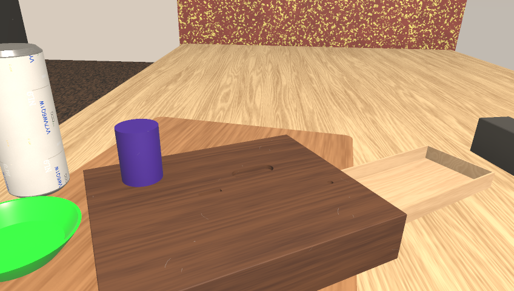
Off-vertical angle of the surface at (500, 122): 90°
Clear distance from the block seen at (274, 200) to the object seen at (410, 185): 5 millimeters
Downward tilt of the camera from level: 24°
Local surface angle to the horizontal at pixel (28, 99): 90°
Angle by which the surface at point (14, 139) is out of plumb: 0°
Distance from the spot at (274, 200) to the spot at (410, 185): 176 millimeters
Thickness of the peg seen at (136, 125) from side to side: 32 millimeters
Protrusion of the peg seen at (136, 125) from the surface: 45 millimeters
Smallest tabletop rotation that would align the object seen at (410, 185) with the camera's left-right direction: 30°
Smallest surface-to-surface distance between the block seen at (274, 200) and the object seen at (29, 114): 49 millimeters
